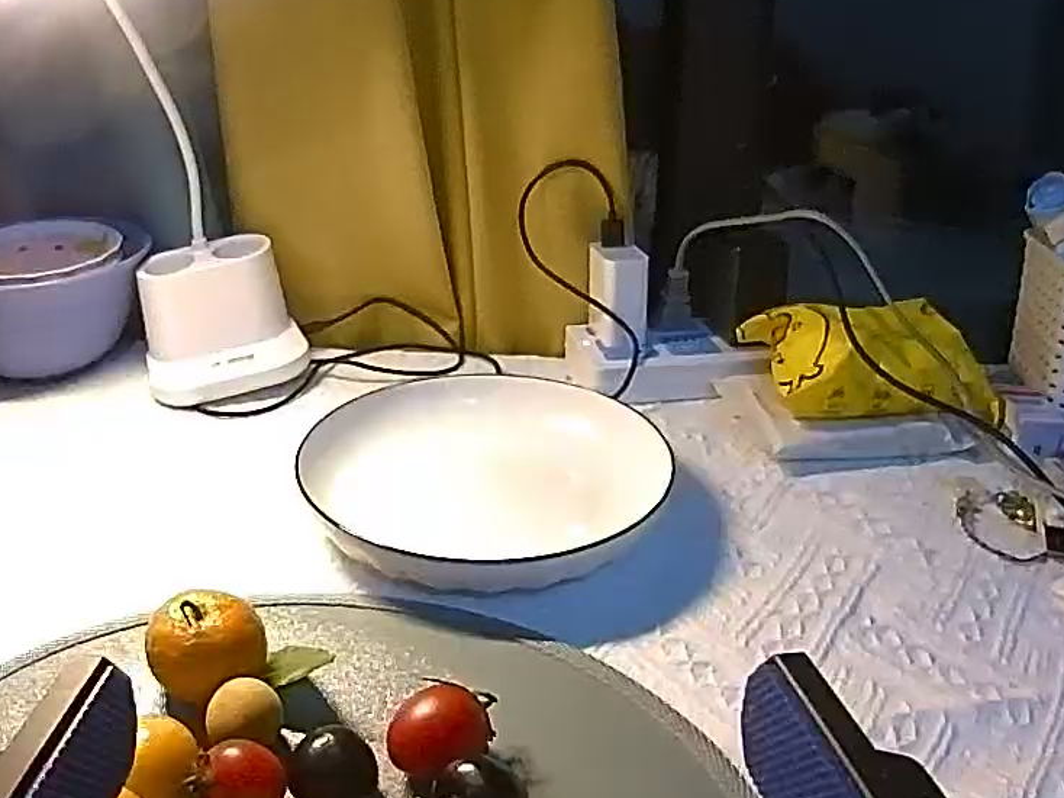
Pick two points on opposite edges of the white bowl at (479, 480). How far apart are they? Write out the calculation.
Physical span ≈ 17.3 cm
Opposite edges: (299, 483), (673, 483)
Span in pixels = 673 - 299 = 374 px
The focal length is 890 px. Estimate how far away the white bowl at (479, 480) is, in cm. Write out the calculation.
Distance from the camera = focal length · physical span / span in pixels = 890 · 17.3 / 374 = 41.2 cm
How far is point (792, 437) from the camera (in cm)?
44.8
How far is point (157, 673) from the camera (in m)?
0.294
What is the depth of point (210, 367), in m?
0.547
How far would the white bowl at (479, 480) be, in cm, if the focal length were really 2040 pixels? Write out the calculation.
Distance from the camera = focal length · physical span / span in pixels = 2040 · 17.3 / 374 = 94.4 cm
